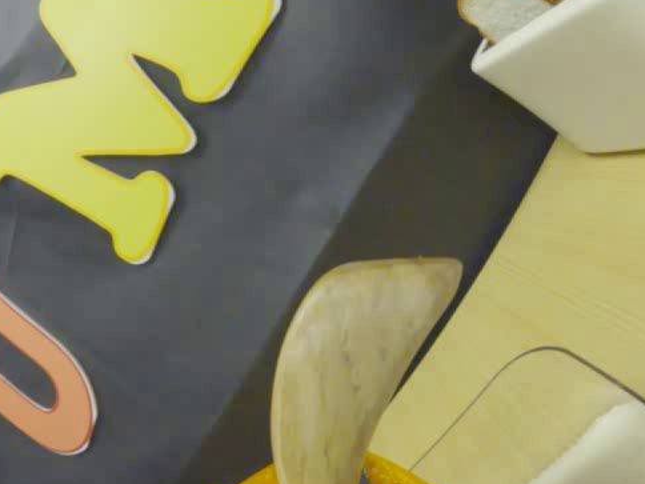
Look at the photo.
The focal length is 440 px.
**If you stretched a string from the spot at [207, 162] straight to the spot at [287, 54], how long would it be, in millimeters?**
Just about 150 mm.

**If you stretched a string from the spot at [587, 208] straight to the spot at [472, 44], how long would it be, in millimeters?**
Just about 223 mm.

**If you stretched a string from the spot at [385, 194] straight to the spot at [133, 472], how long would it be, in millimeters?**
Just about 605 mm.

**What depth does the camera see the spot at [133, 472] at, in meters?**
Looks like 0.560 m.

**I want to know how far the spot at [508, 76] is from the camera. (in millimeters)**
About 347 mm.

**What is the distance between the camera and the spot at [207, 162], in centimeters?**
44.1 cm from the camera.

